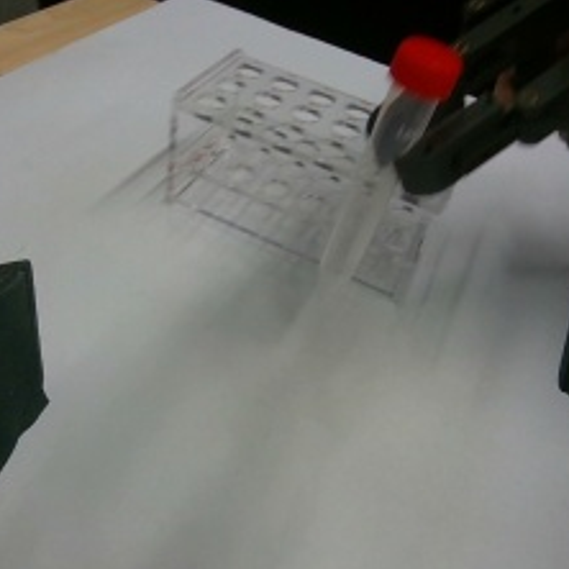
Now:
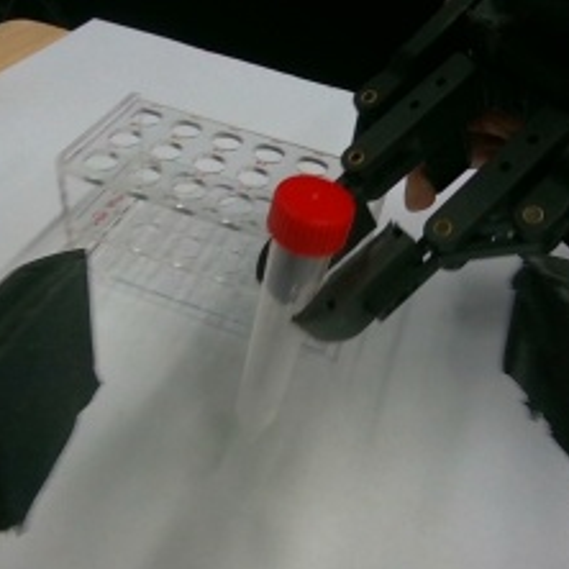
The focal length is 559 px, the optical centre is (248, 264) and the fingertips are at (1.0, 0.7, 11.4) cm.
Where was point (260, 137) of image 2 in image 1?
[350, 98]
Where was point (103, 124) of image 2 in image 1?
[212, 72]
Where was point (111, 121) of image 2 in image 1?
[219, 71]
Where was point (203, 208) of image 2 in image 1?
[300, 148]
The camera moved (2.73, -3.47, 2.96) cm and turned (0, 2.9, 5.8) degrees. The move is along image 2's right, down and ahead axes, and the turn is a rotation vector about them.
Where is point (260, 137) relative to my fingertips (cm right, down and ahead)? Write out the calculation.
Same point in image 1: (350, 98)
Lens distortion: small
With the camera's turn undone = (350, 98) rotated by (0, -2.9, -5.8) degrees = (304, 91)
Shift in y = 91 − 137 = -46 px
Pixels from centre = 91 − 264 = -173 px
Depth = (focal length × move down − pixels from centre × move ahead) / shift = (559 × (-3.47) − (-173) × 2.96) / (-46) = (-1939.73 − (-512.08)) / (-46) = -1427.65 / (-46) = 31.0 cm
Right of the camera = (x − centre x) × depth / focal length = (260 − 248) × 31.0 / 559 = 0.7 cm
Down from the camera = (y − centre y) × depth / focal length = (137 − 264) × 31.0 / 559 = -7.0 cm
Offset = (right, down, depth) − fingertips = (0.7, -7.0, 31.0) − (1.0, 0.7, 11.4) = (-0.3, -7.7, 19.6) cm
Between the fingers? no
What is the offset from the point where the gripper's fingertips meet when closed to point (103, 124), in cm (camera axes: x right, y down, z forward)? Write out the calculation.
Same point in image 1: (212, 72)
Lens distortion: small
With the camera's turn undone = (212, 72) rotated by (0, -2.9, -5.8) degrees = (164, 77)
Shift in x = 164 − 103 = 61 px
Pixels from centre = 164 − 248 = -84 px
Depth = (focal length × move right − pixels from centre × move ahead) / shift = (559 × 2.73 − (-84) × 2.96) / 61 = (1526.07 − (-248.64)) / 61 = 1774.71 / 61 = 29.1 cm
Right of the camera = (x − centre x) × depth / focal length = (103 − 248) × 29.1 / 559 = -7.5 cm
Down from the camera = (y − centre y) × depth / focal length = (124 − 264) × 29.1 / 559 = -7.3 cm
Offset = (right, down, depth) − fingertips = (-7.5, -7.3, 29.1) − (1.0, 0.7, 11.4) = (-8.5, -8.0, 17.7) cm
Between the fingers? no
